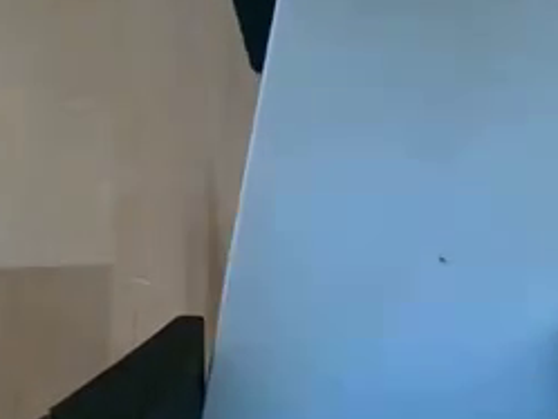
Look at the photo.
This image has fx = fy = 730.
### For this image, determine the depth of the spot at pixel x=227, y=187. Give it in mm. Roughly is fine.
154 mm

### How far would I have to move to get from the spot at pixel x=243, y=142 to the spot at pixel x=545, y=77 in a straight line? Give it in mm. Roughly is fine.
72 mm

### How far away does the spot at pixel x=222, y=417 sit from the point where this was shot? Give it in mm. Roughly is fine.
92 mm

### Out of the spot at pixel x=243, y=142 and the spot at pixel x=393, y=238, which one is the farther away?
the spot at pixel x=243, y=142

### what is distance between the spot at pixel x=12, y=175 and the spot at pixel x=222, y=417
Give it in mm. Roughly is fine.
89 mm

### Of the two, the spot at pixel x=545, y=77 and the spot at pixel x=12, y=175, which is closest to the camera?
the spot at pixel x=545, y=77

